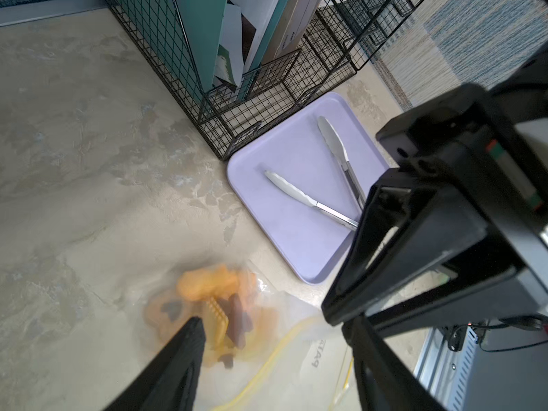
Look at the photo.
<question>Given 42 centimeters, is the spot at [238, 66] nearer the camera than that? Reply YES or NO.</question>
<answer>YES.</answer>
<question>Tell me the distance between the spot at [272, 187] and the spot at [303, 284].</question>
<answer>Roughly 14.1 centimeters.</answer>
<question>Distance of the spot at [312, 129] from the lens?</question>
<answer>Roughly 41.1 centimeters.</answer>
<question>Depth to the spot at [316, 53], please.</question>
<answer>Roughly 44.7 centimeters.</answer>
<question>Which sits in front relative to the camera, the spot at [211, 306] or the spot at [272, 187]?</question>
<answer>The spot at [211, 306].</answer>
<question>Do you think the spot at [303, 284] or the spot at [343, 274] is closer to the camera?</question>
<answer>The spot at [343, 274].</answer>
